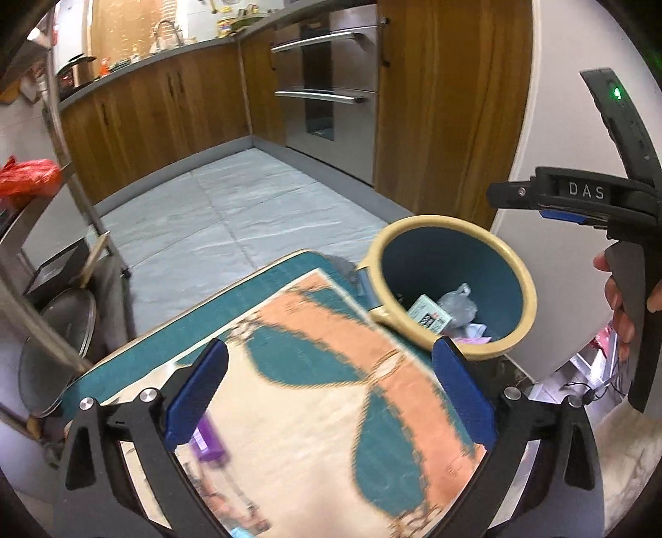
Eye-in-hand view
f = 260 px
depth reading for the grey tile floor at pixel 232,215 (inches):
35.9
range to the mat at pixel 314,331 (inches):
11.7
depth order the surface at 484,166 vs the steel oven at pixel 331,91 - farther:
steel oven at pixel 331,91
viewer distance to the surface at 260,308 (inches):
12.6
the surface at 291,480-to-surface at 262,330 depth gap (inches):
4.7
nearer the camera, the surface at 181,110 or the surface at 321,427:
surface at 321,427
